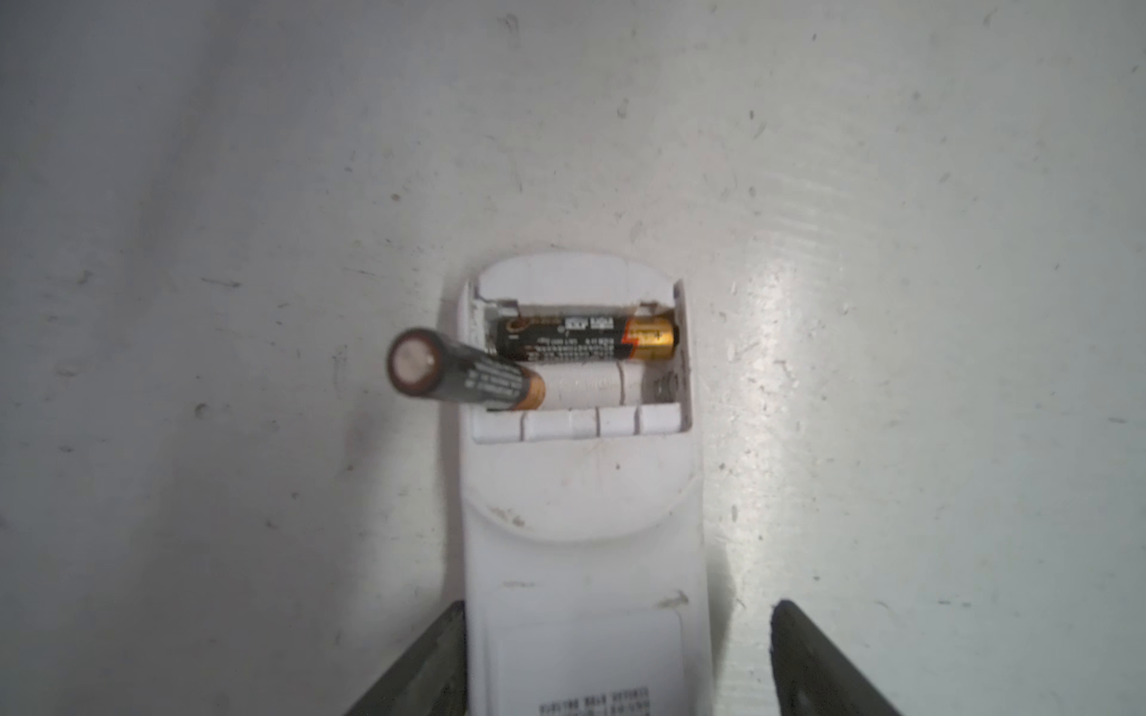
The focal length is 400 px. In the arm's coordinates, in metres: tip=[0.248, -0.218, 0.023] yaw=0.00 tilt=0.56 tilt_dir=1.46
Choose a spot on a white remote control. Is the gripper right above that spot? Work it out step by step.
White remote control: at (582, 527)
Where the gripper would land: (615, 625)
Gap right in the picture ≈ -0.007 m
Gap up in the picture ≈ 0.023 m
Picture right, in the arm's axes = (cos(yaw), sin(yaw)) = (cos(0.00), sin(0.00)) = (1.000, 0.000)
Picture up, in the arm's axes = (-sin(yaw), cos(yaw)) = (0.000, 1.000)
Move = gap right · picture right + gap up · picture up = -0.007 · (1.000, 0.000) + 0.023 · (0.000, 1.000) = (-0.007, 0.023) m
Goal = tip + move = (0.248, -0.218) + (-0.007, 0.023) = (0.241, -0.195) m
Length of the move = √((-0.007)² + 0.023²) = 0.024 m
Lined up (within 0.02 m)? 0.024 ≥ 0.02, so no
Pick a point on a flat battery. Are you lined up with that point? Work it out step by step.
Flat battery: at (582, 338)
Where the gripper would land: (615, 625)
Gap right in the picture ≈ -0.007 m
Gap up in the picture ≈ 0.063 m
Picture right, in the arm's axes = (cos(yaw), sin(yaw)) = (cos(0.00), sin(0.00)) = (1.000, 0.000)
Picture up, in the arm's axes = (-sin(yaw), cos(yaw)) = (0.000, 1.000)
Move = gap right · picture right + gap up · picture up = -0.007 · (1.000, 0.000) + 0.063 · (0.000, 1.000) = (-0.007, 0.063) m
Goal = tip + move = (0.248, -0.218) + (-0.007, 0.063) = (0.241, -0.155) m
Length of the move = √((-0.007)² + 0.063²) = 0.063 m
Lined up (within 0.02 m)? 0.063 ≥ 0.02, so no
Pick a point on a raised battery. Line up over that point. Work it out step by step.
Raised battery: at (458, 375)
Where the gripper would land: (615, 625)
Gap right in the picture ≈ -0.026 m
Gap up in the picture ≈ 0.050 m
Picture right, in the arm's axes = (cos(yaw), sin(yaw)) = (cos(0.00), sin(0.00)) = (1.000, 0.000)
Picture up, in the arm's axes = (-sin(yaw), cos(yaw)) = (0.000, 1.000)
Move = gap right · picture right + gap up · picture up = -0.026 · (1.000, 0.000) + 0.050 · (0.000, 1.000) = (-0.026, 0.050) m
Goal = tip + move = (0.248, -0.218) + (-0.026, 0.050) = (0.222, -0.168) m
Length of the move = √((-0.026)² + 0.050²) = 0.056 m
Lined up before the move (within 0.02 m)? 0.056 ≥ 0.02, so no
